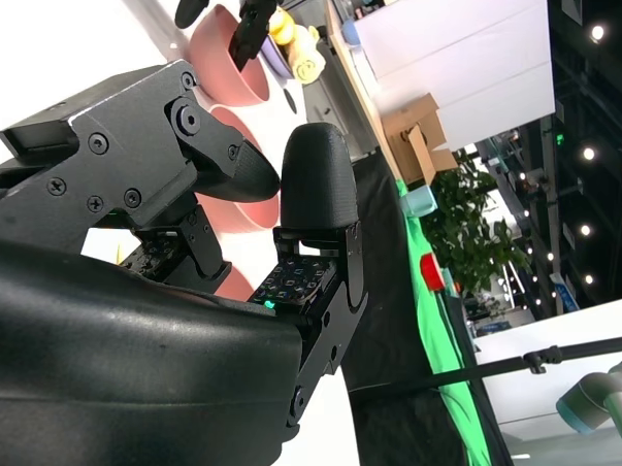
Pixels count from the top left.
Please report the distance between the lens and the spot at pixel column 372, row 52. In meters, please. 2.106 meters
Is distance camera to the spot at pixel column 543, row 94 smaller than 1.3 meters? No
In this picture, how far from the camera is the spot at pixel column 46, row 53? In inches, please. 10.9 inches
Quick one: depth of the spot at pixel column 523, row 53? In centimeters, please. 214.9 centimeters
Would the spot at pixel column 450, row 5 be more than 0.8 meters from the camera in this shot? Yes
